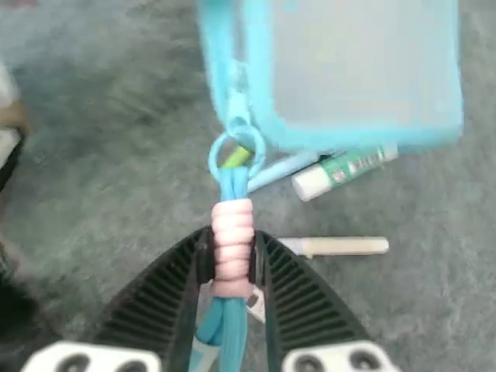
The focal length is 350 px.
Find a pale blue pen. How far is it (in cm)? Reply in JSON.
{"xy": [283, 166], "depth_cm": 25.8}
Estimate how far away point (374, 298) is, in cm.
27.8
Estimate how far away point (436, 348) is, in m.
0.29
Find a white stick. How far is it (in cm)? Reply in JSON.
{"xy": [333, 246], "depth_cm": 26.6}
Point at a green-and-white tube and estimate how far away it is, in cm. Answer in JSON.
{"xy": [349, 171], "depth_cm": 25.3}
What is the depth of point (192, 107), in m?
0.25
